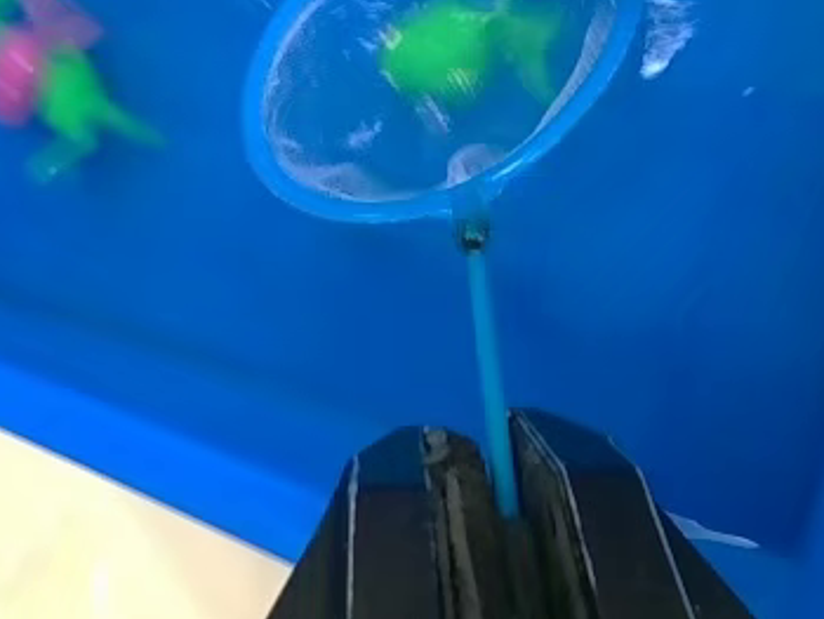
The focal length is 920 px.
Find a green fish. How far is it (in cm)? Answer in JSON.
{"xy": [76, 109], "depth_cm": 22.0}
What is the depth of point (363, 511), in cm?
7.3
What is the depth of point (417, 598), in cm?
6.5
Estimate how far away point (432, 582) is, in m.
0.066
